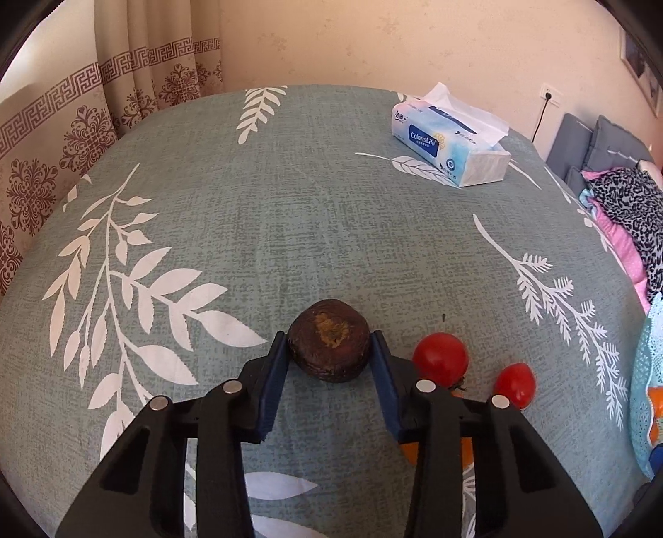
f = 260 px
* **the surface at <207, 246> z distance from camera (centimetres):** 16
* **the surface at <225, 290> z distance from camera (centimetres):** 14
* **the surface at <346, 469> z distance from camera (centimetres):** 9
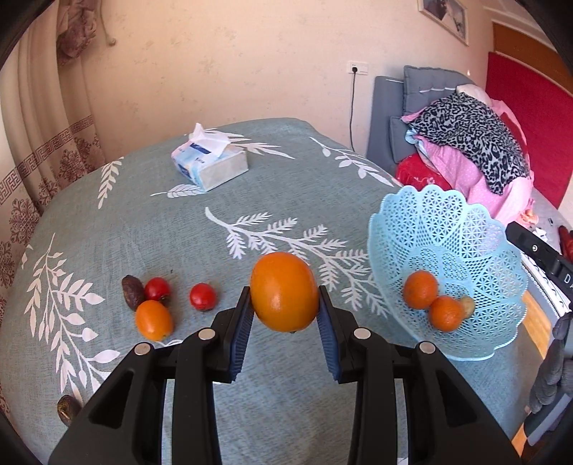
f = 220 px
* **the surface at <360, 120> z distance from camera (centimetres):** 133
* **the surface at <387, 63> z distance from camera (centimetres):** 107
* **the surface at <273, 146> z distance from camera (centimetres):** 44
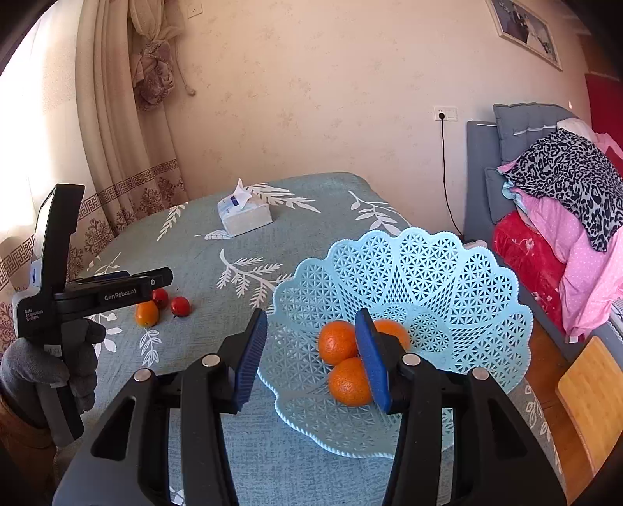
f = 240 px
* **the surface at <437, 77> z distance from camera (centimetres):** 94
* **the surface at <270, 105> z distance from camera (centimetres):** 102
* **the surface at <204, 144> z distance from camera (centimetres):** 108
